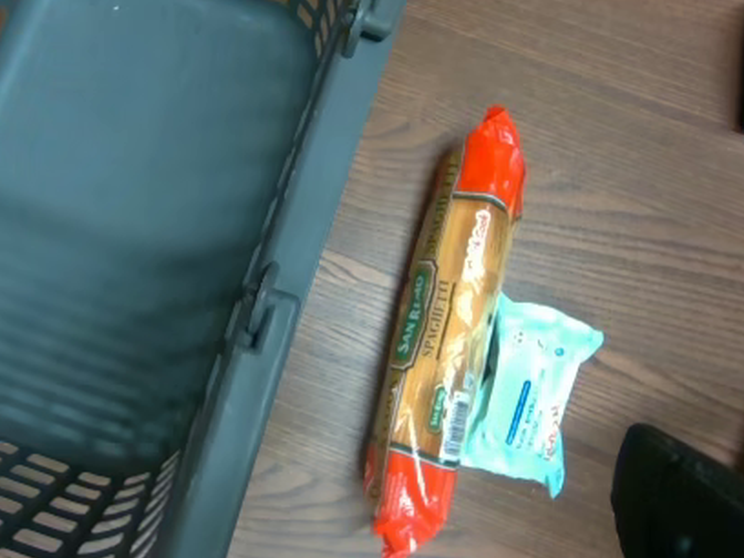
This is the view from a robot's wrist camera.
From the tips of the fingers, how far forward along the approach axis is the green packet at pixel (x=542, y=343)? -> Around 11.0 in.
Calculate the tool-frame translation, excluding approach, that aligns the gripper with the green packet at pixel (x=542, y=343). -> 7.0 in to the right / 6.9 in down.
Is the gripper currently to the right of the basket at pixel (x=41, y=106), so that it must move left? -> Yes.
